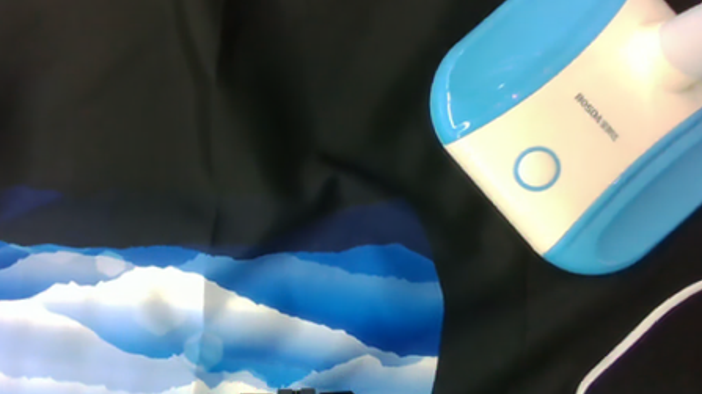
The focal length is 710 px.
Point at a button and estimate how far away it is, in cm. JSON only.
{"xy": [536, 170], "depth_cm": 42.2}
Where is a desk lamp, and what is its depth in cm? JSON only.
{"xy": [588, 109], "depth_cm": 41.8}
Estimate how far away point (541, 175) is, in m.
0.42
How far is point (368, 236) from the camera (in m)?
0.45
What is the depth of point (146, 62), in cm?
44.3
